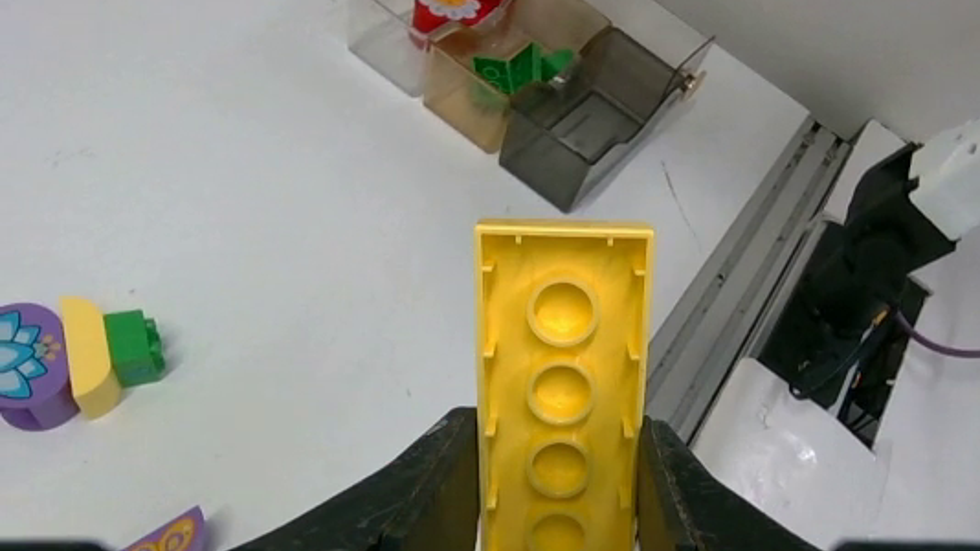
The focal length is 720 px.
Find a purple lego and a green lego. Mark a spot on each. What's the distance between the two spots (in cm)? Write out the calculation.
Purple lego: pixel (39, 403), depth ≈ 36.4 cm
Green lego: pixel (133, 335), depth ≈ 39.6 cm
Offset in the image plane ≈ 4.5 cm
Depth offset = 39.6 - 36.4 = 3.2 cm
Straight-line distance = √(offset in the image plane² + depth offset²) = √(4.5² + 3.2²) = 5.5 cm
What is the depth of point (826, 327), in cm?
59.9
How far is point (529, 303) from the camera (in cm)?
13.2
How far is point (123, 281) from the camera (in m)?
0.439
